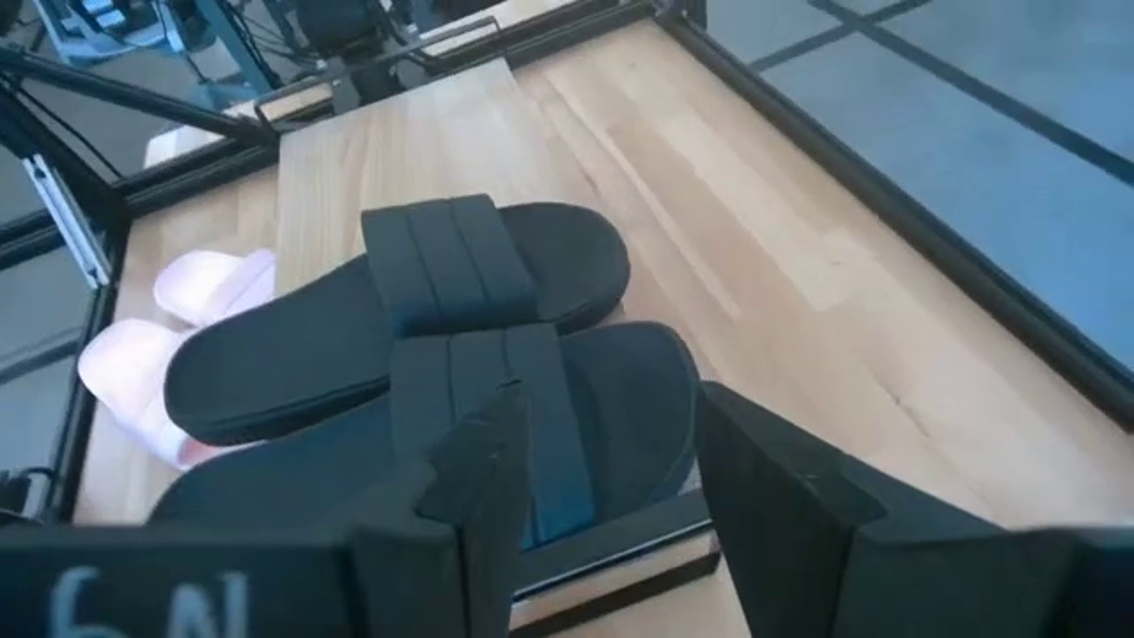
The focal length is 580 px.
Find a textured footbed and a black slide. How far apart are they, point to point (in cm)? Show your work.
Textured footbed: pixel (280, 365), depth ≈ 29.1 cm
Black slide: pixel (470, 266), depth ≈ 27.1 cm
Offset across the image ≈ 11.1 cm
Depth offset = 29.1 − 27.1 = 2.0 cm
Distance = √(offset across the image² + depth offset²) = √(11.1² + 2.0²) = 11.3 cm
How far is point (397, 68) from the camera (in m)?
0.701
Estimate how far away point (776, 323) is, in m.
0.454
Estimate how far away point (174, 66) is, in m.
2.544
